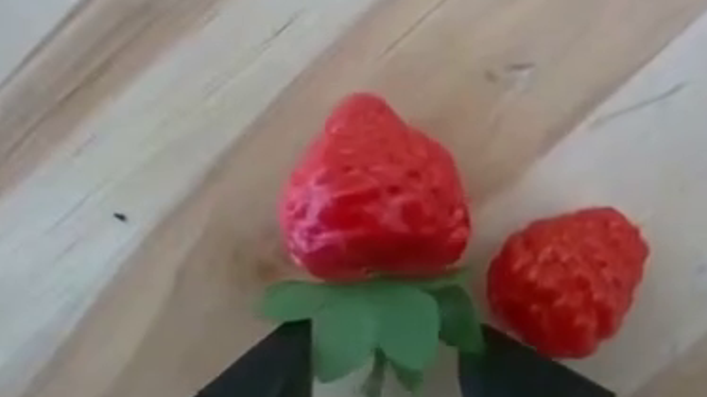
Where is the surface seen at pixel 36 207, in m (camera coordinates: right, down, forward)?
(-0.067, 0.002, 0.126)

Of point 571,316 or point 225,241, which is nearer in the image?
point 571,316

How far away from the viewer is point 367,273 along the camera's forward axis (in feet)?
0.329

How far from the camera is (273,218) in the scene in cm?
12.1

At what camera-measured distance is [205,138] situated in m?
0.123

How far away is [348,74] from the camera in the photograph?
12.0 cm

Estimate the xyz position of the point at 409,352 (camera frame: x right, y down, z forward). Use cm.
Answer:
(0.9, 2.5, 9.7)

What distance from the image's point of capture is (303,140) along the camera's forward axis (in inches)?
4.75

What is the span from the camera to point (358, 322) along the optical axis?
100 mm

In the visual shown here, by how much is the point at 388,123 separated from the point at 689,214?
59mm

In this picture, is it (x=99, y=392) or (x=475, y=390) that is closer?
(x=475, y=390)

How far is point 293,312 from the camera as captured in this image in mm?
107

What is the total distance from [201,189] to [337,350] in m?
0.045

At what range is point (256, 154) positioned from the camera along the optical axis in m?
0.122

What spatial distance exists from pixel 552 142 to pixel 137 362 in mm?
93

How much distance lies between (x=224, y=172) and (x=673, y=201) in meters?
0.085

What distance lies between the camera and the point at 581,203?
11.6cm

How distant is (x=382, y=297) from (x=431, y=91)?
0.137 feet

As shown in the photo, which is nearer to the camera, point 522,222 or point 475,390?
point 475,390

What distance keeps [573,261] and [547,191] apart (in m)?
0.020

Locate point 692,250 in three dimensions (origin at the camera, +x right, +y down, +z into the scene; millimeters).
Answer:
(62, 10, 114)
